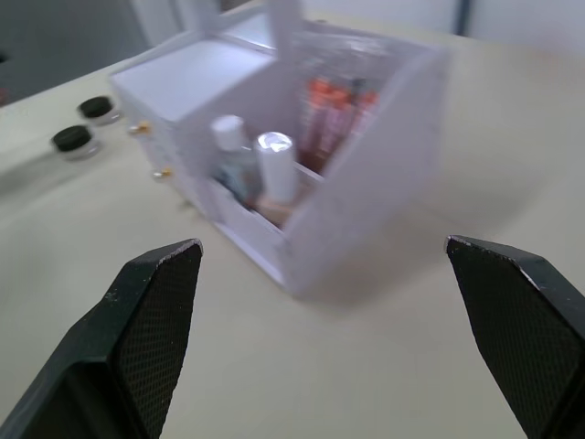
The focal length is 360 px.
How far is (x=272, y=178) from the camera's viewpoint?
247 millimetres

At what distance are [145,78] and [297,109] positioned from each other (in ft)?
0.50

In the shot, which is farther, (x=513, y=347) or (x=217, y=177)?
(x=217, y=177)

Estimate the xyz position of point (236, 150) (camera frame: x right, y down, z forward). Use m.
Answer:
(-0.044, -0.051, 0.281)

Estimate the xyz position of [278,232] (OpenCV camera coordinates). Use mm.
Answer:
(-10, 11, 254)

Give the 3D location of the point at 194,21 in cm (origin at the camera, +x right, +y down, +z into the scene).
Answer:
(-10.9, -21.6, 39.6)

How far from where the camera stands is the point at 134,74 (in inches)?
14.26

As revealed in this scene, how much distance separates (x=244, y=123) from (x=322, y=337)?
0.19 metres

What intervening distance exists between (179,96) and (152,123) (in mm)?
37

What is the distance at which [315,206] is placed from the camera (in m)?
0.25

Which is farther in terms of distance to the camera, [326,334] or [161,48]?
[161,48]

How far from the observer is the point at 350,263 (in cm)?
31.1

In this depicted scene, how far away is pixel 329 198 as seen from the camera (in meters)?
0.26

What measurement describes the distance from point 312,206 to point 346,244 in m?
0.08

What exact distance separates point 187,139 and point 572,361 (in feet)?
0.91

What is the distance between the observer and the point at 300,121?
0.34m

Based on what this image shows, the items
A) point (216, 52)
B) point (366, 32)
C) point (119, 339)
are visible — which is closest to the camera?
point (119, 339)

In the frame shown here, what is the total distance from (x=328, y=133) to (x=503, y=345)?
0.27 meters

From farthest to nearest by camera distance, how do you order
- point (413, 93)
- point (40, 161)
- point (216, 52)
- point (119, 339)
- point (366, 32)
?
point (40, 161) → point (216, 52) → point (366, 32) → point (413, 93) → point (119, 339)

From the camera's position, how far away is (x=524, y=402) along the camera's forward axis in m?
0.07

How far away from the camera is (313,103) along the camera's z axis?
13.06 inches

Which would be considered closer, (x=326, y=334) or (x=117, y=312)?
(x=117, y=312)

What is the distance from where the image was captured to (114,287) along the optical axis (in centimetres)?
6.6
